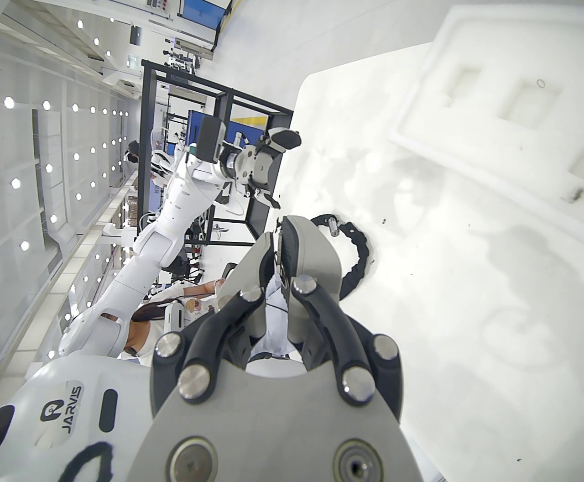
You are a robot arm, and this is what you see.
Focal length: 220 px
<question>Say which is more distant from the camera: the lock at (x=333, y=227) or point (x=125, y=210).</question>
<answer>Point (x=125, y=210)</answer>
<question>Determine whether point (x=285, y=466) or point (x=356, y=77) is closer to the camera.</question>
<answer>Point (x=285, y=466)</answer>
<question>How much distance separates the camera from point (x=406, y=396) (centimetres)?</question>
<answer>Around 34 cm</answer>
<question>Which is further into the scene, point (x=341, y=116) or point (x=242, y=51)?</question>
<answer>Point (x=242, y=51)</answer>
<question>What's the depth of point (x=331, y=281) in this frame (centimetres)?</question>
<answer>Around 10 cm</answer>
